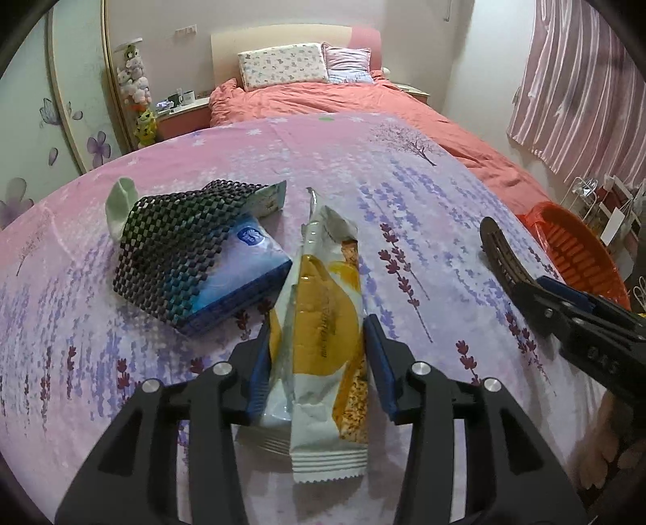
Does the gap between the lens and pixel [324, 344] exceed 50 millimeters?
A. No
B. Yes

B.

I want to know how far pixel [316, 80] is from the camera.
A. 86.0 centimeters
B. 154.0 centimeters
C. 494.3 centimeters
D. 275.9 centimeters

B.

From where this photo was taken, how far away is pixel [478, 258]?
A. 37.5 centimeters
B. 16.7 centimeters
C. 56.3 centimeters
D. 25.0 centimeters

B.

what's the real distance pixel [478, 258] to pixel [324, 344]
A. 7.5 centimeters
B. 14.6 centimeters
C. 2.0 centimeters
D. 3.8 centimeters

B.

